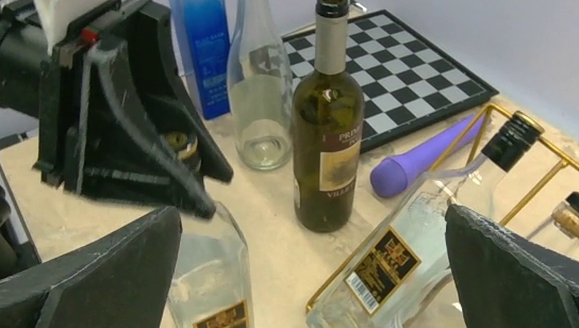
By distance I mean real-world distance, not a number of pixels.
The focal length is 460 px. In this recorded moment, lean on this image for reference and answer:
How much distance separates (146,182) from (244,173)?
376 millimetres

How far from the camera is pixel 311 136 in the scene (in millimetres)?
459

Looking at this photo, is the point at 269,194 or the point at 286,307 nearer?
the point at 286,307

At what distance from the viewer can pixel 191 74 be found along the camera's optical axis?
682 millimetres

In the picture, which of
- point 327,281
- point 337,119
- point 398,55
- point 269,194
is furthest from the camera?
point 398,55

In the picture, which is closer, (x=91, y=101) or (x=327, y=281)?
(x=91, y=101)

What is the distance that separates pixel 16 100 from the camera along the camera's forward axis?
0.257 metres

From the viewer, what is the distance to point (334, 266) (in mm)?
539

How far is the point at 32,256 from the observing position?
1.832ft

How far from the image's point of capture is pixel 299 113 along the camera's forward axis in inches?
17.94

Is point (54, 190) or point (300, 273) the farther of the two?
point (54, 190)

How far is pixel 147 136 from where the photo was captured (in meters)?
0.253

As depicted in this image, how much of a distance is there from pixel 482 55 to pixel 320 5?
1.688 feet

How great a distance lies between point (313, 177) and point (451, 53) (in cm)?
49.0

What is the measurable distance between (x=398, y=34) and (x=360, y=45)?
8.5cm

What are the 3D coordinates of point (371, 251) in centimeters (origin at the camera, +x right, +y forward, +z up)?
(7.5, 41.4, -7.9)

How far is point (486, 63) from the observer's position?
0.785 m

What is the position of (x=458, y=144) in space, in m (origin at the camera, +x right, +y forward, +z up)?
(0.238, 0.638, 0.028)

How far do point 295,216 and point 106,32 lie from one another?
39.1 cm

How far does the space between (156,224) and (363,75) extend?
2.205 feet

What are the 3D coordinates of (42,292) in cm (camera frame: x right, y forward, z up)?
(-4.2, 8.1, -2.2)

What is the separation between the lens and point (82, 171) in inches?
10.22

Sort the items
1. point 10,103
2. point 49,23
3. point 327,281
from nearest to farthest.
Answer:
point 49,23 → point 10,103 → point 327,281
